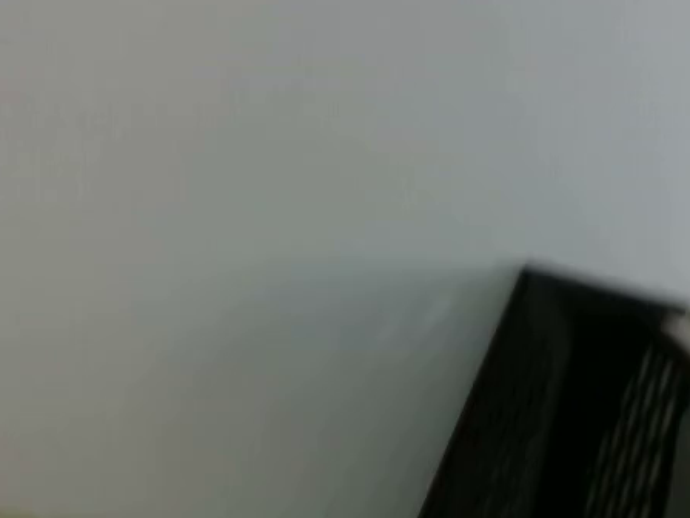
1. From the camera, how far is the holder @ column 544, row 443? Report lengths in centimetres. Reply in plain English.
The camera sees the holder @ column 544, row 443 at a depth of 55 cm.
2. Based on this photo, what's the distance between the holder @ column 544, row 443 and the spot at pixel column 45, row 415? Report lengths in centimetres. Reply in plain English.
The Euclidean distance from the holder @ column 544, row 443 to the spot at pixel column 45, row 415 measures 30 cm.
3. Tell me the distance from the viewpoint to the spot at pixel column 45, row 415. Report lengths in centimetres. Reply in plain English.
From the look of it, the spot at pixel column 45, row 415 is 59 cm from the camera.
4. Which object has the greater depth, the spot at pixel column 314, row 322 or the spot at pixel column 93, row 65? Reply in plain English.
Of the spot at pixel column 314, row 322 and the spot at pixel column 93, row 65, the more distant from the viewpoint is the spot at pixel column 314, row 322.
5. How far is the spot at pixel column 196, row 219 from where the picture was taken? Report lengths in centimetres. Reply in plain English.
The range from the camera to the spot at pixel column 196, row 219 is 55 cm.
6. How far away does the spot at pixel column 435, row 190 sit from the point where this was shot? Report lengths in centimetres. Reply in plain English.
In camera coordinates, the spot at pixel column 435, row 190 has a depth of 57 cm.
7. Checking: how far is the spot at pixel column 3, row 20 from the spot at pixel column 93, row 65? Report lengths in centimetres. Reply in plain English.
From the spot at pixel column 3, row 20 to the spot at pixel column 93, row 65 it is 5 cm.
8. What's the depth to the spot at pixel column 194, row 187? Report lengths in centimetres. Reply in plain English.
Relative to the camera, the spot at pixel column 194, row 187 sits at a depth of 54 cm.
